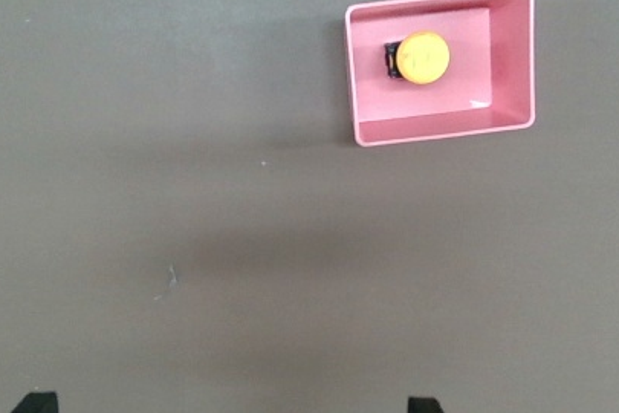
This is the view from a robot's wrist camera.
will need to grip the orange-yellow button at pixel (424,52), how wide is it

About 3.8 centimetres

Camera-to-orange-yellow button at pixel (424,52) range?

About 43.6 centimetres

